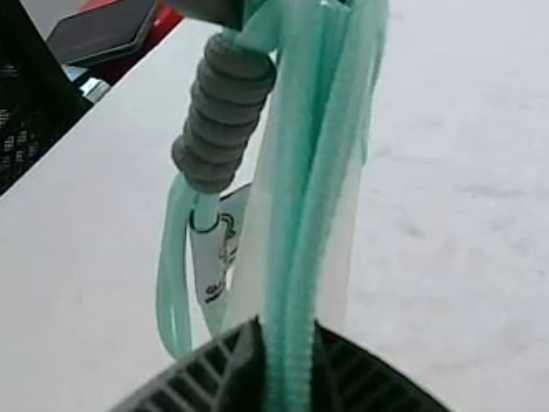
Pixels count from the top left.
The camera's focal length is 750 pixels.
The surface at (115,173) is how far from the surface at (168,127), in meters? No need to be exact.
0.04 m
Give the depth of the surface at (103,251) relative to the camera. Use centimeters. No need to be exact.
42 cm
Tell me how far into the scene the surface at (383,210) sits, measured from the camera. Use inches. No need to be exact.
13 in
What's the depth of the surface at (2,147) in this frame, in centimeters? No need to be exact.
69 cm
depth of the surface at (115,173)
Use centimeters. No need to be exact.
47 cm
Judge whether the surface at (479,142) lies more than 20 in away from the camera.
no
